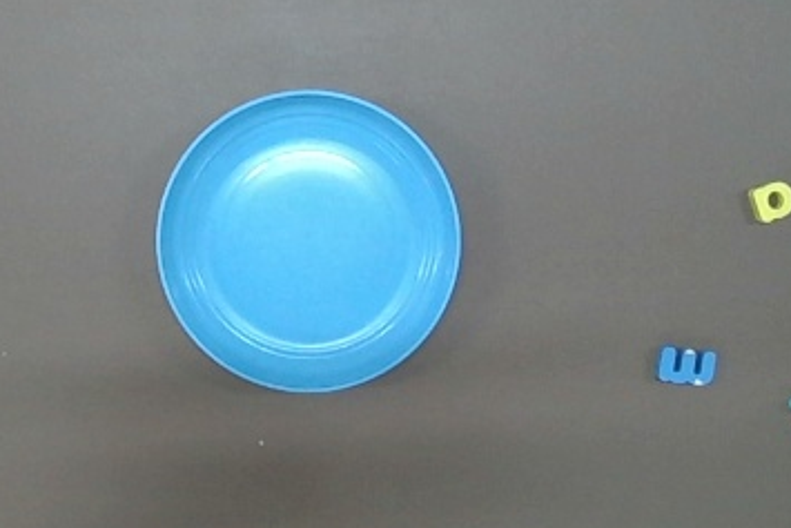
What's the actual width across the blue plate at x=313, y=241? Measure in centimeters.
19.9 cm
